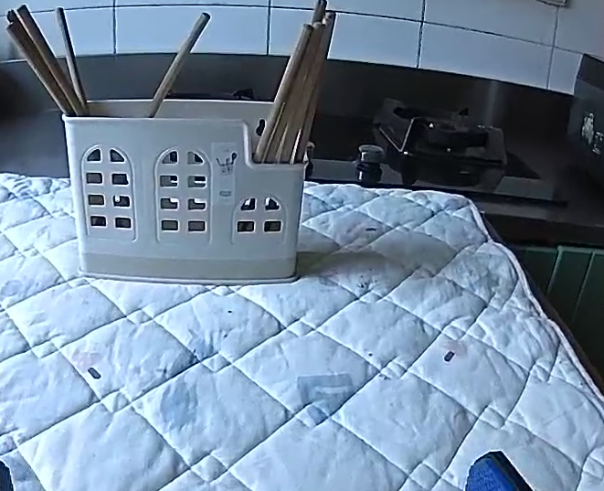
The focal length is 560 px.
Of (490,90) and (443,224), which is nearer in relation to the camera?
(443,224)

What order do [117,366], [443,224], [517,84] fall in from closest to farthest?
1. [117,366]
2. [443,224]
3. [517,84]

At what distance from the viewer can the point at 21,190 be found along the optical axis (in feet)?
2.092

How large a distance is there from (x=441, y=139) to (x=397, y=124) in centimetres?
8.8

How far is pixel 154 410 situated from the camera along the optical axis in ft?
1.073

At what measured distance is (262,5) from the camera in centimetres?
111.4

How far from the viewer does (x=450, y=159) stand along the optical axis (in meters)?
0.938

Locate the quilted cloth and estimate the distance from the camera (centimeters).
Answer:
[200, 410], 33.2 centimeters

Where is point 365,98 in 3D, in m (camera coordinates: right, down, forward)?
(0.142, -0.319, 1.189)

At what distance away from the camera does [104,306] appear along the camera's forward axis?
42.3 centimetres

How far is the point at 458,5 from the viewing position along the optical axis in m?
1.133

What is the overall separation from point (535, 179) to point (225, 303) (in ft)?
2.269

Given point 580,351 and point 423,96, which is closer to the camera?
point 580,351

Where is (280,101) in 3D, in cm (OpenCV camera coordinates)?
(-1.4, -10.1, 38.7)

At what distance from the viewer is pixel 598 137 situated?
35.68 inches

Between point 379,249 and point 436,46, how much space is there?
790 mm

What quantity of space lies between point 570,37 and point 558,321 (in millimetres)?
980

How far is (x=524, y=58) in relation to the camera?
1189 mm
